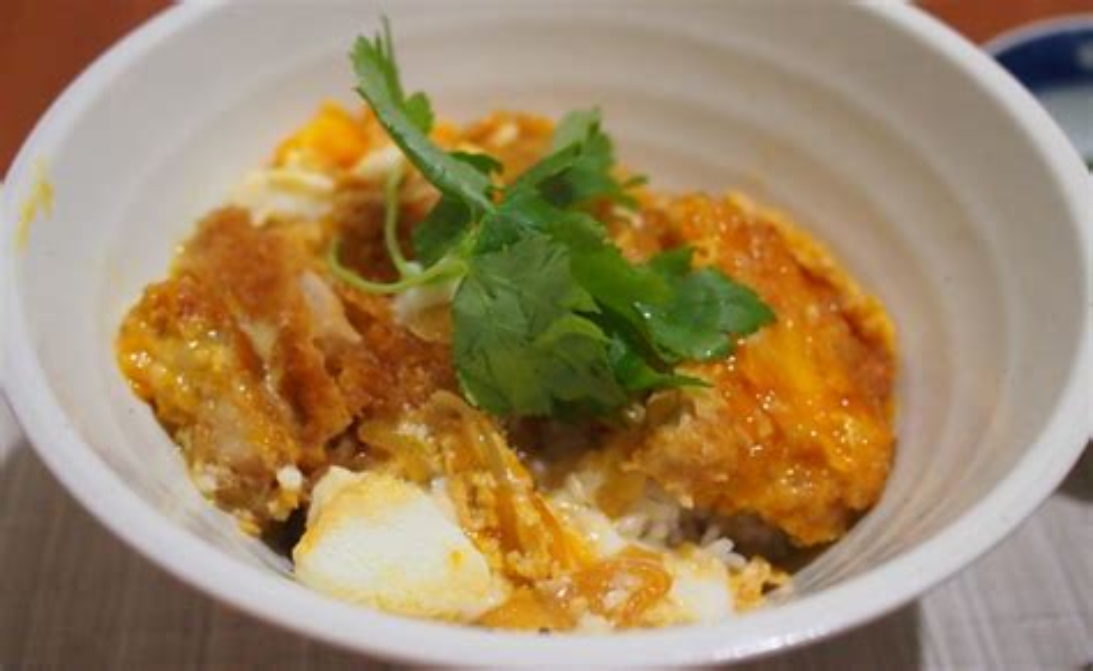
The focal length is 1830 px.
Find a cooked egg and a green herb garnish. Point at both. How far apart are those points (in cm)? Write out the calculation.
Cooked egg: pixel (393, 549), depth ~ 27.4 cm
Green herb garnish: pixel (545, 268), depth ~ 28.0 cm
Difference in the image plane ~ 4.8 cm
Depth difference = 28.0 - 27.4 = 0.6 cm
Total distance = sqrt(difference in the image plane**2 + depth difference**2) = sqrt(4.8**2 + 0.6**2) = 4.8 cm
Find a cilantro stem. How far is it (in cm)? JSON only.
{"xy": [400, 284], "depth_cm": 29.7}
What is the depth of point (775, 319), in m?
0.303
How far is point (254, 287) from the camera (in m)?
0.311
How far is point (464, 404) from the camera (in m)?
0.296
